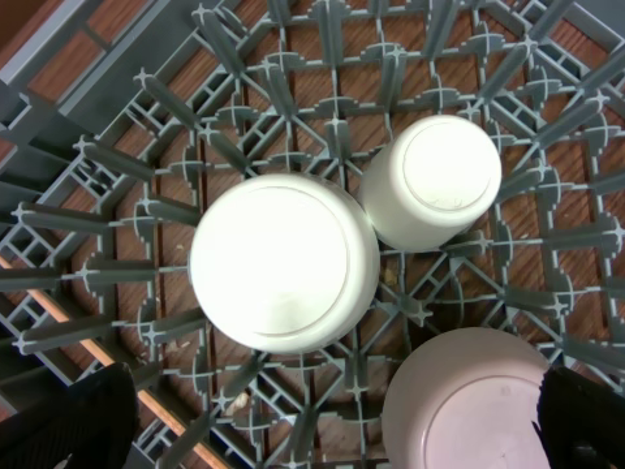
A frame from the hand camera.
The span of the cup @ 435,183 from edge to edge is 5.9 cm.
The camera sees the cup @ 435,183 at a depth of 21.2 cm.
